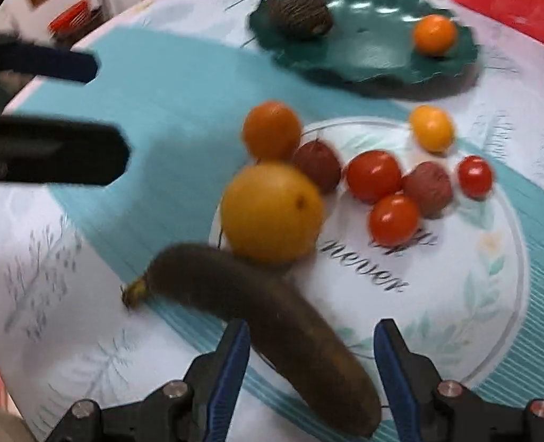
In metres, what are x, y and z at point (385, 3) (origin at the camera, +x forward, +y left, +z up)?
(0.321, -0.131, 0.276)

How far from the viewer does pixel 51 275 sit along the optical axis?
0.196m

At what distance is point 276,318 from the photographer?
0.135 metres

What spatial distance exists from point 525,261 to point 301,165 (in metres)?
0.157

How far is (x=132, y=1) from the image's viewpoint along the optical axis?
1.165 meters

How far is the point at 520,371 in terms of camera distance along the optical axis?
12.8 cm

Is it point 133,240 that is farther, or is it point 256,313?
point 133,240

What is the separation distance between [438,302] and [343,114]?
154mm

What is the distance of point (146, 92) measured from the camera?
28.3 centimetres

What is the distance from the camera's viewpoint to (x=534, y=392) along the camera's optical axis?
0.120 m

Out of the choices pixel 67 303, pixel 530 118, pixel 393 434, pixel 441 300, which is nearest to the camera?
pixel 393 434

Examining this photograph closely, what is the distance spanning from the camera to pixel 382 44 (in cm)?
27.7

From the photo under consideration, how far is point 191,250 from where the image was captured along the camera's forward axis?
15.9cm

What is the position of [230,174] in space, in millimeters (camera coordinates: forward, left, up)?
(217, 29, 32)

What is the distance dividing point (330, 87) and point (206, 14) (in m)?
0.245

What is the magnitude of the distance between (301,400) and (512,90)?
1.104 ft

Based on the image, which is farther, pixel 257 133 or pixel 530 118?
pixel 530 118

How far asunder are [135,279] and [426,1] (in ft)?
1.399

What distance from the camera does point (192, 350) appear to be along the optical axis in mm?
162

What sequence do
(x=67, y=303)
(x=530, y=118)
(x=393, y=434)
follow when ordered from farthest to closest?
(x=530, y=118) → (x=67, y=303) → (x=393, y=434)

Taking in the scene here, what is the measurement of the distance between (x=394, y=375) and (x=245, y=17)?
0.404 m

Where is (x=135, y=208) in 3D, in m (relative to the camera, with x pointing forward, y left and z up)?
(0.213, 0.096, 0.010)

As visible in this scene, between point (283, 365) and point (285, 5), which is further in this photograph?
point (285, 5)
